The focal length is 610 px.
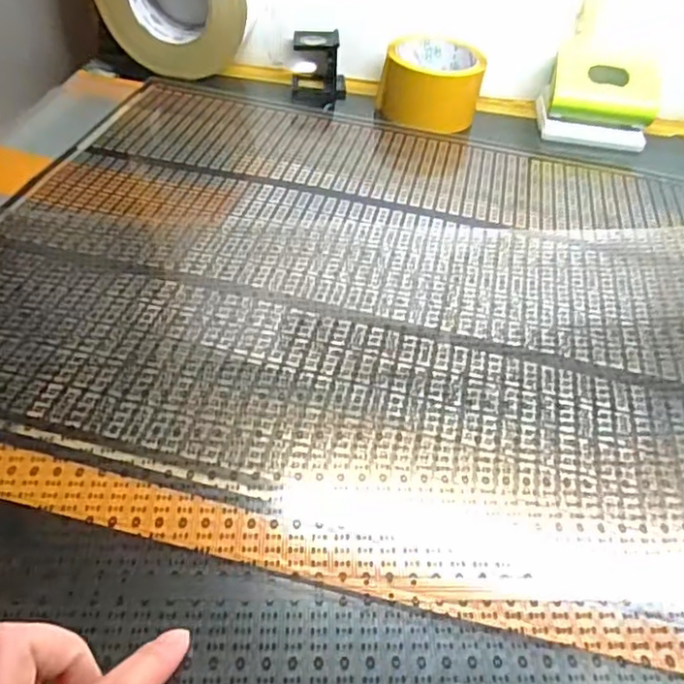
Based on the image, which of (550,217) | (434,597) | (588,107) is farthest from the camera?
(588,107)

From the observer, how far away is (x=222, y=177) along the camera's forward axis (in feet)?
1.594

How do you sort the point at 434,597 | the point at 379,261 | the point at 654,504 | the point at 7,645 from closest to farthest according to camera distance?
the point at 7,645, the point at 434,597, the point at 654,504, the point at 379,261

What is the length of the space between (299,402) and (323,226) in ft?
0.544

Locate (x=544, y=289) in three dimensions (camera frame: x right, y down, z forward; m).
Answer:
(0.138, -0.036, 0.414)

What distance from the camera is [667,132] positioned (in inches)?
25.21

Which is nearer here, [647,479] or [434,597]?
[434,597]

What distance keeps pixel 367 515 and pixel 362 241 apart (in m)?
0.213

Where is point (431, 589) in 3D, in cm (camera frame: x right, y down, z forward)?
(3.8, 10.6, 26.2)

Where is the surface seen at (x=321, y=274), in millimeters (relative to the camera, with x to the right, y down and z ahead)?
(-14, -44, 403)

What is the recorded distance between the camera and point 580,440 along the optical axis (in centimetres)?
32.4

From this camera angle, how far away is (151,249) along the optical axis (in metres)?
0.411

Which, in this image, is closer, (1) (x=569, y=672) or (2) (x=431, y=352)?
(1) (x=569, y=672)

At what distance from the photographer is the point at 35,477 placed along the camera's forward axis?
0.929 feet

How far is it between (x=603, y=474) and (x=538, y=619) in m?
0.088

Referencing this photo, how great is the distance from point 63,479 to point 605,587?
24.9 cm

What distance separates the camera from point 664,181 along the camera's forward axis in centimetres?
54.4

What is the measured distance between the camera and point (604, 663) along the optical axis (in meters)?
0.247

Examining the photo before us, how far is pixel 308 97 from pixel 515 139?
0.746 feet

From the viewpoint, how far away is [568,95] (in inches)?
22.60

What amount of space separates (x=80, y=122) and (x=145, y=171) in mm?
133

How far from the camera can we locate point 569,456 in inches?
12.42

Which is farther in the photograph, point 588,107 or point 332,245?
point 588,107
